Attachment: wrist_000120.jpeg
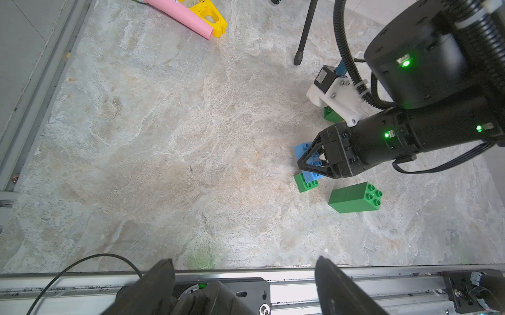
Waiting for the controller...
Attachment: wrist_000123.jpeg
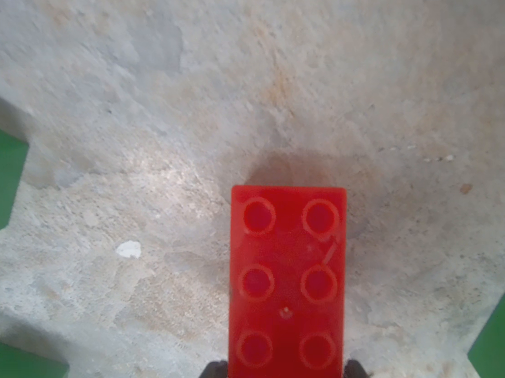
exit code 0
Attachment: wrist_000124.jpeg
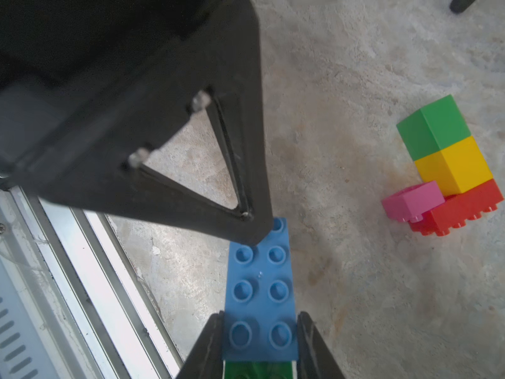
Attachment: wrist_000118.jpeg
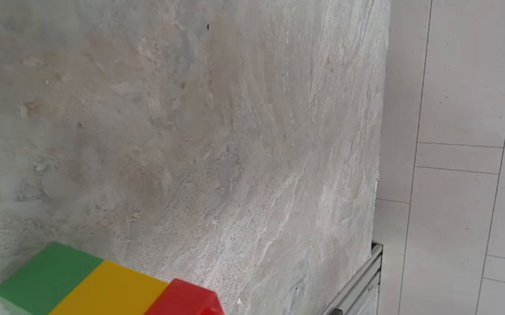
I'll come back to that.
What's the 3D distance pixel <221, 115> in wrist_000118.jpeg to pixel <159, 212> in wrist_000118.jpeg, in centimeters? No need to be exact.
about 8 centimetres
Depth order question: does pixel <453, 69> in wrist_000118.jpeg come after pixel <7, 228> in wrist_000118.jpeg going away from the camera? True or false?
true
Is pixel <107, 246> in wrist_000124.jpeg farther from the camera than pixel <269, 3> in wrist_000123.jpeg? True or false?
true
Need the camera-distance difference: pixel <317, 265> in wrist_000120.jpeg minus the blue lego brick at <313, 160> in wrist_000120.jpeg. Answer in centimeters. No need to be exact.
about -21 centimetres
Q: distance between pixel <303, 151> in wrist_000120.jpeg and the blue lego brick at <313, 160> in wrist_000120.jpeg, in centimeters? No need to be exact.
about 3 centimetres
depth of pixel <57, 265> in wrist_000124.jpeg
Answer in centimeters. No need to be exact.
about 20 centimetres
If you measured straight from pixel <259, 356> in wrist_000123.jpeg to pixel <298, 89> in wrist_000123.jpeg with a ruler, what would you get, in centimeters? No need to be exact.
about 7 centimetres
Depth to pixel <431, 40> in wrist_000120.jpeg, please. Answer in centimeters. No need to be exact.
about 14 centimetres
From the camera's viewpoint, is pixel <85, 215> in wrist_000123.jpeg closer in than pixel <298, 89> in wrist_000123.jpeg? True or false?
false
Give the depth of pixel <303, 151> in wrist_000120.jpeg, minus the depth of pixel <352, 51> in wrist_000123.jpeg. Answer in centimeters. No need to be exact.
23 centimetres
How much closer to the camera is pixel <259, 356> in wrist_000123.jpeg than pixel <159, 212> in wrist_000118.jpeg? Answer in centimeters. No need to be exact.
15 centimetres
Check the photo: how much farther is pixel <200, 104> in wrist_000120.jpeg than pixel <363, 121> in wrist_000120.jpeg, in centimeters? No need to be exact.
about 8 centimetres
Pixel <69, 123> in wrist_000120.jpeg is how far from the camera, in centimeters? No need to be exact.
about 25 centimetres
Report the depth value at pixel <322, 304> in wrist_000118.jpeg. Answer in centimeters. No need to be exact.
about 48 centimetres
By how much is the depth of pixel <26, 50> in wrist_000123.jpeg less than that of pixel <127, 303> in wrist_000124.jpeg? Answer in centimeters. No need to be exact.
10 centimetres
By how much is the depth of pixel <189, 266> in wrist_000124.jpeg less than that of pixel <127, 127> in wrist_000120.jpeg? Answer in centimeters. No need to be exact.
7 centimetres
